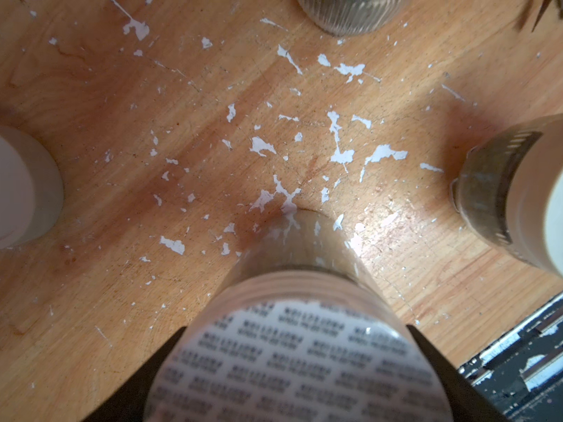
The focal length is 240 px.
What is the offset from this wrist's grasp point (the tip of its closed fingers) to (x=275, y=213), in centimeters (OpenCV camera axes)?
(-0.9, -4.6, 8.4)

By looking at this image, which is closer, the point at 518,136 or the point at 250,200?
the point at 518,136

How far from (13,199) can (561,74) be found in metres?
0.39

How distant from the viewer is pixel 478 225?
0.465ft

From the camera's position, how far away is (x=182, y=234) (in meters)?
0.18

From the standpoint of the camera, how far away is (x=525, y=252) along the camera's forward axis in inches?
4.45

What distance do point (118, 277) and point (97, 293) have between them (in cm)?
2.1

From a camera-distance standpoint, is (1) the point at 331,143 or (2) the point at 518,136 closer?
(2) the point at 518,136

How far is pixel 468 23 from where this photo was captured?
0.15 meters

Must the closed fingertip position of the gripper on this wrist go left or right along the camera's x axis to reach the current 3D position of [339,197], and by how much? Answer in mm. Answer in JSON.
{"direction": "right", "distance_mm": 39}

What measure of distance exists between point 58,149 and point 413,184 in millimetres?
258

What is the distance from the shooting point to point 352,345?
5.6cm

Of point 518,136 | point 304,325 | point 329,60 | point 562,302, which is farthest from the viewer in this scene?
point 562,302

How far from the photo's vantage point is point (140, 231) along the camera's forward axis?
0.608 ft

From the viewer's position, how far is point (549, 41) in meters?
0.15

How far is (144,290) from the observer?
19.4 cm

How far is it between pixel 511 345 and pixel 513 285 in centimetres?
5.3

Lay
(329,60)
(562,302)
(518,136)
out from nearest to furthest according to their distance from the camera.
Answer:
(518,136) → (329,60) → (562,302)

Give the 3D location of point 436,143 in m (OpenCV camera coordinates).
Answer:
(0.115, -0.047, 0.167)

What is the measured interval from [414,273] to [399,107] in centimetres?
12.1

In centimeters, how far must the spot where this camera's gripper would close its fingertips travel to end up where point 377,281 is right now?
11.5

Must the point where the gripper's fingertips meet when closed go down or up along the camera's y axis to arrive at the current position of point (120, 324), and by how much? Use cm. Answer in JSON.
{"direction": "down", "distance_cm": 3.7}

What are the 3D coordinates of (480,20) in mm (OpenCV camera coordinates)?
(138, -124, 152)

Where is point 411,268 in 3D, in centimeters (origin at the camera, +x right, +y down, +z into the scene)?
(10.4, 4.3, 18.4)

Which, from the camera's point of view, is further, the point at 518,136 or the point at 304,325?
the point at 518,136

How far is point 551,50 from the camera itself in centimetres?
15.3

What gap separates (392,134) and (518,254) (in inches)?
3.90
